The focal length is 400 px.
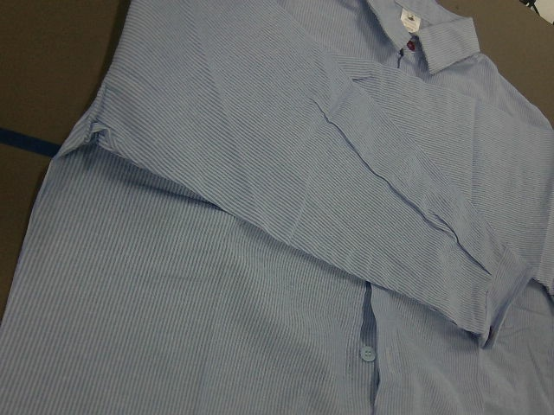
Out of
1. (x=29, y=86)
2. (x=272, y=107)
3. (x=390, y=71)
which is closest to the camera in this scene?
(x=29, y=86)

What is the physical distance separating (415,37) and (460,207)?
19.2cm

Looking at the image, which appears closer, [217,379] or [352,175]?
[217,379]

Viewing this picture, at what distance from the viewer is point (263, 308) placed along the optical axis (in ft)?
0.971

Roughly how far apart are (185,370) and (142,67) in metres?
0.210

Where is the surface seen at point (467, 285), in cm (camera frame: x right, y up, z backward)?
(19.1, -7.6, -40.3)

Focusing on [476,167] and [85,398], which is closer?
[85,398]

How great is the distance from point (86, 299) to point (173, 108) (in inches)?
5.64

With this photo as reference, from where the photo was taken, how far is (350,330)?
33.0cm

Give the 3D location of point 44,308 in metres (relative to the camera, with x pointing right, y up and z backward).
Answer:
(-0.143, -0.060, -0.246)

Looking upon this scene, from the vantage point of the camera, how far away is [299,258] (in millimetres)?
326

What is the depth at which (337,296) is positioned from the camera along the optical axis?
333 millimetres

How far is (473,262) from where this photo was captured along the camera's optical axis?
41.4cm

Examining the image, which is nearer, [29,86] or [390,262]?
[29,86]

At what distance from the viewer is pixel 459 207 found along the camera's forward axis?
0.419m

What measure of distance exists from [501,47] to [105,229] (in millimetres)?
525

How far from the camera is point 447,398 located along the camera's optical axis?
357 mm

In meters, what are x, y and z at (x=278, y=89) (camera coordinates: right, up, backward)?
(0.001, 0.103, -0.345)

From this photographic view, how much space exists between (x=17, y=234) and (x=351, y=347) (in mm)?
253

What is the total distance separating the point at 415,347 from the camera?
0.357 m

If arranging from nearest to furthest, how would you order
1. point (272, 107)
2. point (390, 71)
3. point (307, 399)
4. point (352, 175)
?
point (307, 399)
point (272, 107)
point (352, 175)
point (390, 71)

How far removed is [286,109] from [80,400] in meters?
0.260

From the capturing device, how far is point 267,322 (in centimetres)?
29.6
